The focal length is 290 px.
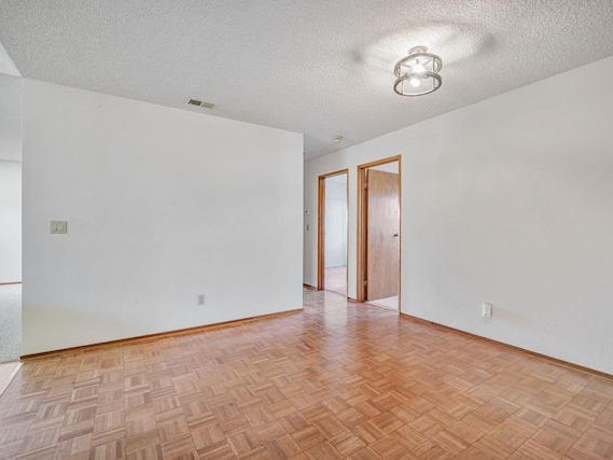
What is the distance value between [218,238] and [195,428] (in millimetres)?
2056

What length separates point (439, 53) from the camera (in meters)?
2.05

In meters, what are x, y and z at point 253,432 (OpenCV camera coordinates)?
(-0.29, 1.12, 1.63)

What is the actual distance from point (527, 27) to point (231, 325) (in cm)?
368

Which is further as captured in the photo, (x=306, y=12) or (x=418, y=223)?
(x=418, y=223)

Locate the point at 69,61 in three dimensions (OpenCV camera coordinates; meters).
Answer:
(-1.83, -1.30, 2.35)

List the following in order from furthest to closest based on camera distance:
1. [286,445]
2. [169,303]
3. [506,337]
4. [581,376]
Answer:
1. [169,303]
2. [506,337]
3. [581,376]
4. [286,445]

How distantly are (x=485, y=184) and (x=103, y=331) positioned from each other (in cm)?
400

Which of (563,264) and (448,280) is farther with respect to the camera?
(448,280)

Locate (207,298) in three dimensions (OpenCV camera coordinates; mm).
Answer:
(-1108, 779, 3342)

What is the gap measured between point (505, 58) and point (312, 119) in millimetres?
1934

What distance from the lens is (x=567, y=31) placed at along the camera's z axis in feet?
5.87

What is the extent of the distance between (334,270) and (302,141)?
176 inches

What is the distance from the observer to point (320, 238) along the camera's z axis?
5.25 metres

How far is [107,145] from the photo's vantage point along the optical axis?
2895 mm

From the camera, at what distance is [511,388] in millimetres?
1997

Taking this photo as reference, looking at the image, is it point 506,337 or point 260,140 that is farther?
point 260,140

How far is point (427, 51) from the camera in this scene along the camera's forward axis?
6.65 ft

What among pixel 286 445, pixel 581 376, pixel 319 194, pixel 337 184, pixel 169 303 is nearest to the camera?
pixel 286 445

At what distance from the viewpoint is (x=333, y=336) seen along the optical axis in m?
3.04

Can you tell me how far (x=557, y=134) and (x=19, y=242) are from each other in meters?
8.87

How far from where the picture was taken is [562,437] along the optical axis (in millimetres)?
1516

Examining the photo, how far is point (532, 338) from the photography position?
8.14ft
